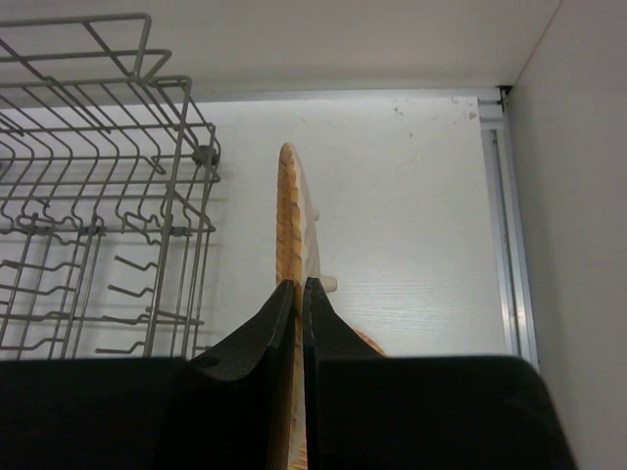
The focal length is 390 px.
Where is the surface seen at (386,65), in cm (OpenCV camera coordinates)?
(9.6, -23.3, 51.9)

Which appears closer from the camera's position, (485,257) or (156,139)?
(485,257)

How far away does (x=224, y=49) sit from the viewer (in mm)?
506

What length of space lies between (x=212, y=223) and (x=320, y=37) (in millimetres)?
272

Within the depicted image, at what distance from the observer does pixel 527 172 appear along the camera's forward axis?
1.647ft

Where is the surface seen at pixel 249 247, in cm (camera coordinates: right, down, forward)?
(-8.4, 1.2, 49.0)

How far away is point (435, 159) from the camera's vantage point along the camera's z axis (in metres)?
0.509

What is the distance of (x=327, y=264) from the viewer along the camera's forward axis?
1.558ft

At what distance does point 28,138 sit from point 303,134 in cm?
40.8

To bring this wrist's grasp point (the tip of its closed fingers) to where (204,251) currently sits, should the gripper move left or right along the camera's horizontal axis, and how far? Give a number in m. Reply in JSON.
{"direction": "left", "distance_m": 0.137}

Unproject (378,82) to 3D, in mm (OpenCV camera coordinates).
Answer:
(90, -222, 551)

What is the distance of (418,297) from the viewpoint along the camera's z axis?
0.454m

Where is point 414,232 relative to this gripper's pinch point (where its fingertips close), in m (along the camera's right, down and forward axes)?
(0.128, -0.026, 0.330)

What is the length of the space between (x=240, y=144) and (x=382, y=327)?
1.020 feet

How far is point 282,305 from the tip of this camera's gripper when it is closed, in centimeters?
3.7

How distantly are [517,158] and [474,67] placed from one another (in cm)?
13.6

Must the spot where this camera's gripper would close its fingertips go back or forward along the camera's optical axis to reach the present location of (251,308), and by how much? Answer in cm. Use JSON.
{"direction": "forward", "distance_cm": 31.6}

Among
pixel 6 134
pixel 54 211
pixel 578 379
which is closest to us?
pixel 578 379

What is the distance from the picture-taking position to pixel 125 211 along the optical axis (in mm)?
489

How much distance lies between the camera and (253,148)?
0.536 metres

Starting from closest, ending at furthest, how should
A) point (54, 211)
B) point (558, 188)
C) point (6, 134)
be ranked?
point (558, 188), point (54, 211), point (6, 134)

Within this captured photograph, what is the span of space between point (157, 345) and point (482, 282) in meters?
0.393

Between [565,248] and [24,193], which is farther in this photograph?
[24,193]

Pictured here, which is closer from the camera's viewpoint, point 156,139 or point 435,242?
point 435,242

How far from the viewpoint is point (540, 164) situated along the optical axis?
0.470m

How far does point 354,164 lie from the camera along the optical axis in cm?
51.5

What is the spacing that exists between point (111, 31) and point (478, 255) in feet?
1.757
